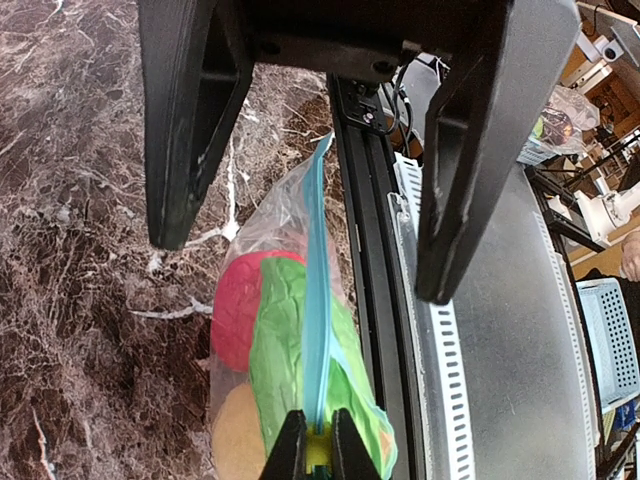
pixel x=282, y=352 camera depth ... 11.1 cm
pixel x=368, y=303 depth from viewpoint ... 30.2 cm
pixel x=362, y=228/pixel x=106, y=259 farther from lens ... Pixel x=362, y=228
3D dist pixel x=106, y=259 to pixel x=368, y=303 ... 21.9 cm
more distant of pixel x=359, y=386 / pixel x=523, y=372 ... Pixel x=523, y=372
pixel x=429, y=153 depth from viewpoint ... 10.1 cm
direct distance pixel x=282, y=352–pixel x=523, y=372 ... 39.9 cm
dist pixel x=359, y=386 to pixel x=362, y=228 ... 24.0 cm
